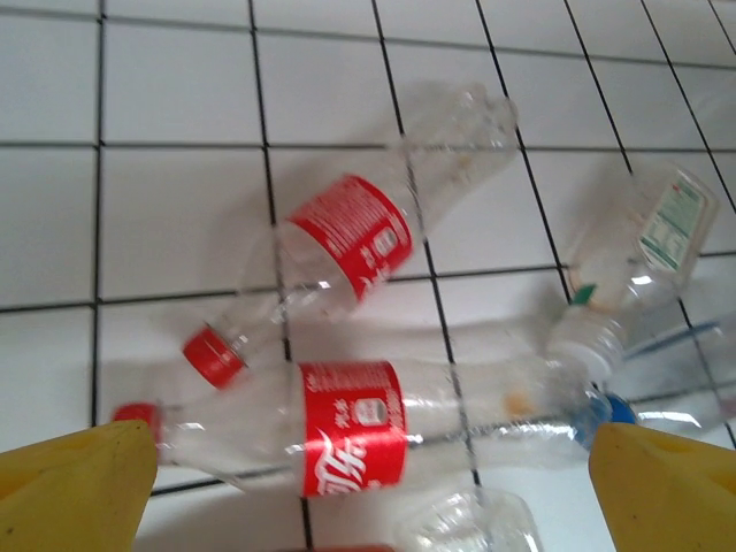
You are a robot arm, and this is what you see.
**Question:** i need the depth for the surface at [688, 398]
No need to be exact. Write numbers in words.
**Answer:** thirty-two centimetres

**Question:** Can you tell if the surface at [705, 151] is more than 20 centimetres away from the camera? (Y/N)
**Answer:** Y

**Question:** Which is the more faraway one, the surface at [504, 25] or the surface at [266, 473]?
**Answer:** the surface at [504, 25]

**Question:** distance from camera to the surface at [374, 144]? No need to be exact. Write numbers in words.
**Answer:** thirty-two centimetres

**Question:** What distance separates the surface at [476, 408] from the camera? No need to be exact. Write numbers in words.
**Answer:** twenty-eight centimetres

